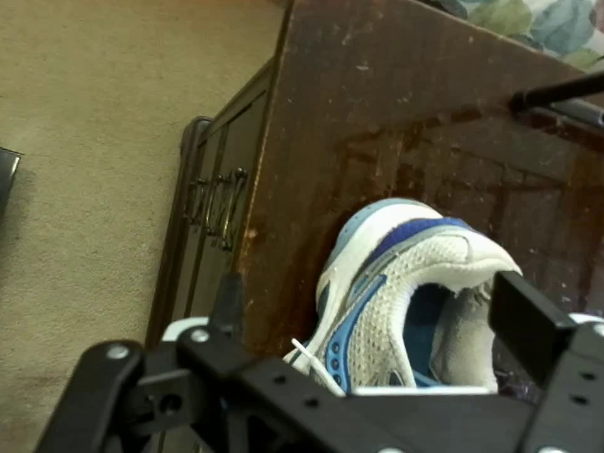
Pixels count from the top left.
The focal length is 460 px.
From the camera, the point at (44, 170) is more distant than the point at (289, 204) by 634mm.
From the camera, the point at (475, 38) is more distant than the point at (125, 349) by 263mm.
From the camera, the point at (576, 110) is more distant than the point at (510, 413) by 297mm.
